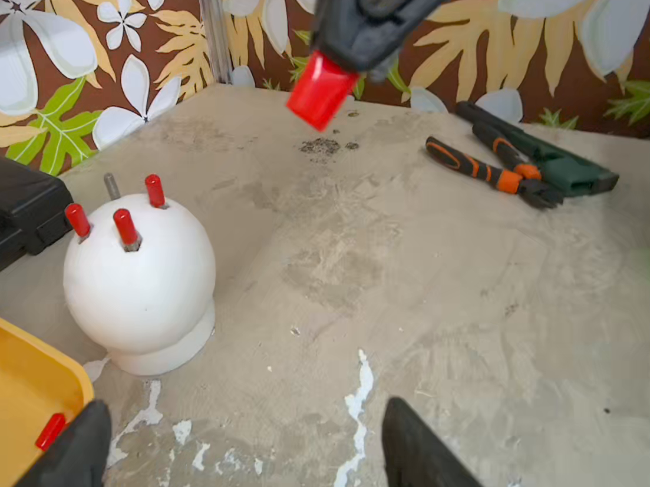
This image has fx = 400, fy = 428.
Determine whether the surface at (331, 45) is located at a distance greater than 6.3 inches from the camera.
No
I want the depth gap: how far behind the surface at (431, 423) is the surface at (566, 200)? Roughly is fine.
The range offset of the surface at (566, 200) beyond the surface at (431, 423) is 7 inches.
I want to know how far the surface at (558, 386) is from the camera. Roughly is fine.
Looking through the camera, the surface at (558, 386) is about 12 inches away.
